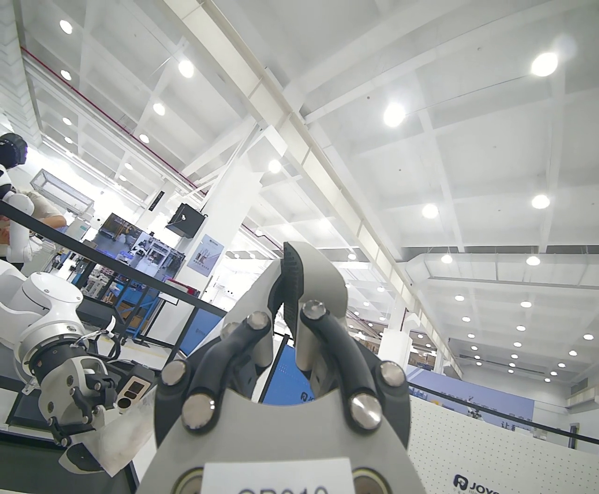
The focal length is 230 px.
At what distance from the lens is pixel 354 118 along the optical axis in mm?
2942

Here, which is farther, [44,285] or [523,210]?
[523,210]

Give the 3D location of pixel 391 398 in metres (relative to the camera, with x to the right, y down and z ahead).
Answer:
(0.030, 0.042, 0.065)

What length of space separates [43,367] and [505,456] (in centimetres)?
234.5

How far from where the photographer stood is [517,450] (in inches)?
51.19

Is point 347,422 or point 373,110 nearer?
point 347,422

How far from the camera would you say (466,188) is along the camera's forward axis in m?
3.05

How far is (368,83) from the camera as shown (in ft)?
7.96

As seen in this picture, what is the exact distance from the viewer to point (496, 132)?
233.4cm

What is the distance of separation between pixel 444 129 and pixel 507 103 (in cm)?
63.0

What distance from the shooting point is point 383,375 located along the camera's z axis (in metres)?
0.07

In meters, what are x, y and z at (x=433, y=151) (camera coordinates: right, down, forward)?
(1.892, -1.334, 2.838)

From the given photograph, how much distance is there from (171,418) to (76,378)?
10.59 inches

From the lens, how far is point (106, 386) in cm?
24.1

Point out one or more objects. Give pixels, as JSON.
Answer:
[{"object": "clear strip", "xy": [122, 435]}]

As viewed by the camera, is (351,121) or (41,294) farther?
(351,121)

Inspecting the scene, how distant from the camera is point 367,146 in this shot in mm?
3192

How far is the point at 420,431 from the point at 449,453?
22.6 centimetres
